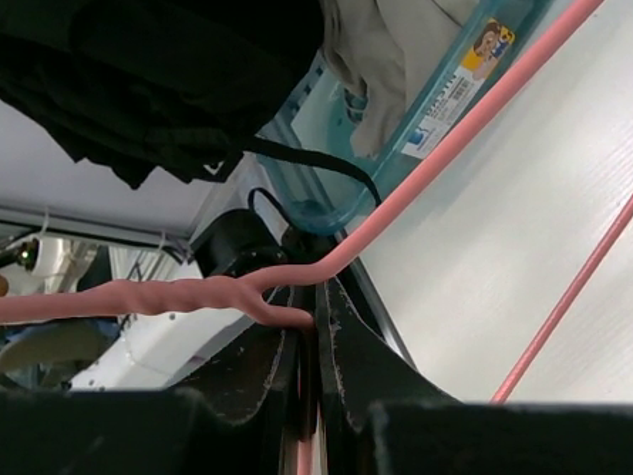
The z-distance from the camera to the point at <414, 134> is 44 centimeters.
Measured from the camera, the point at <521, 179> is 43 centimeters away.
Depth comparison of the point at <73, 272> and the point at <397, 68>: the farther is the point at <73, 272>.
